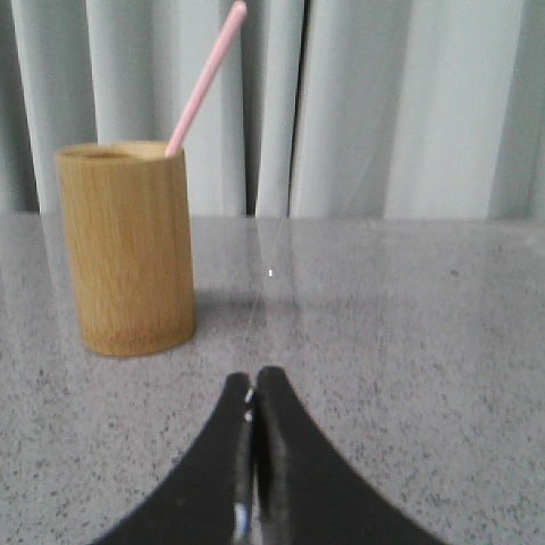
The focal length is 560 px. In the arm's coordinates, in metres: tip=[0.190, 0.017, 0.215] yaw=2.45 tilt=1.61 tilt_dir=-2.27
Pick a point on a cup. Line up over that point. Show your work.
Cup: pixel (125, 210)
Spot straight below the gripper: below the image
Offset right in the image ≈ -0.078 m
Offset up in the image ≈ 0.213 m
Image right, in the arm's axes = (cos(yaw), sin(yaw)) = (cos(2.45), sin(2.45)) = (-0.770, 0.638)
Image up, in the arm's axes = (-sin(yaw), cos(yaw)) = (-0.638, -0.770)
Move = offset right × image right + offset up × image up = -0.078 × (-0.770, 0.638) + 0.213 × (-0.638, -0.770) = (-0.076, -0.214) m
New position = tip + move = (0.190, 0.017) + (-0.076, -0.214) = (0.114, -0.197) m
Distance to move = √((-0.076)² + (-0.214)²) = 0.227 m
Lined up before moving (within 0.02 m)? 0.227 ≥ 0.02, so no
